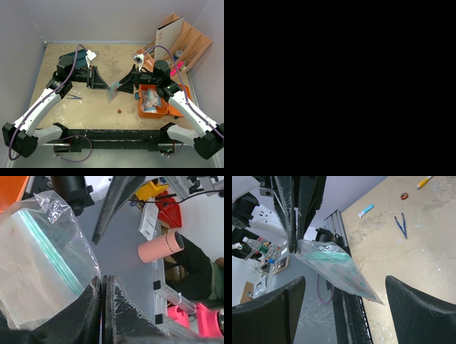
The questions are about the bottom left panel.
estimated depth of the spot at pixel (x=190, y=221) - 3.13 m
measured depth of the spot at pixel (x=202, y=268) - 2.26 m
estimated depth of the spot at pixel (x=195, y=286) - 2.26 m
Distance (the spot at pixel (x=202, y=268), the spot at pixel (x=101, y=290)) - 2.26 m
the spot at pixel (x=124, y=199) depth estimate - 0.20 m
